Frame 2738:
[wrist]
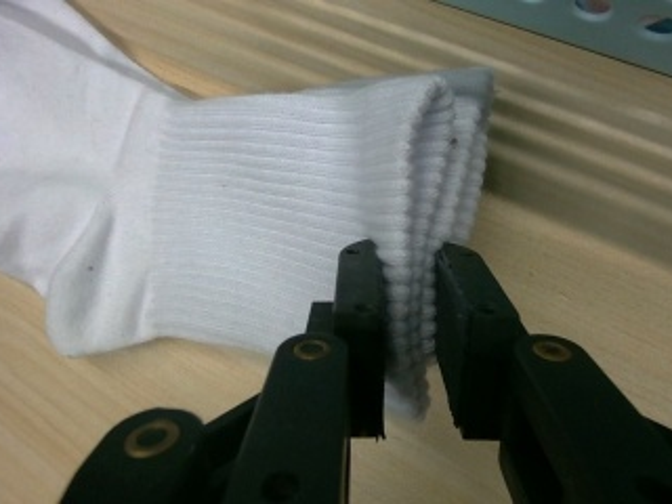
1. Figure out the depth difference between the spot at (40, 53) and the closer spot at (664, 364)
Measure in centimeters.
6.3
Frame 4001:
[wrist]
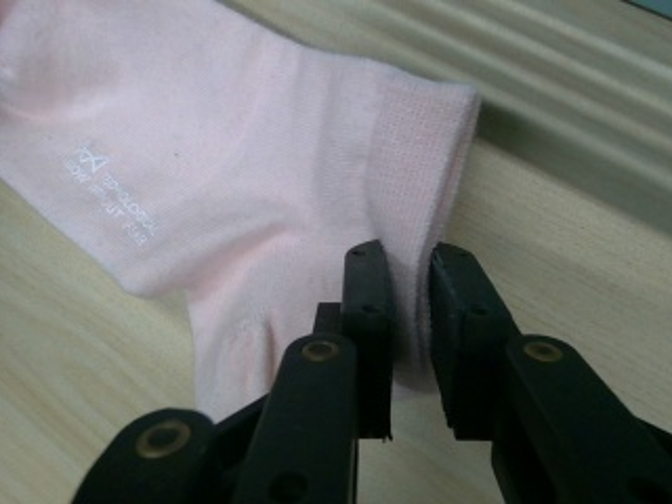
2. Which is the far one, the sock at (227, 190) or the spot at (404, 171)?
sock at (227, 190)
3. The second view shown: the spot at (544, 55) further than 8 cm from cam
Yes.
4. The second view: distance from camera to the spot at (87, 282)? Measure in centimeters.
15.3
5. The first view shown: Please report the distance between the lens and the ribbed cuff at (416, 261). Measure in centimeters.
9.8
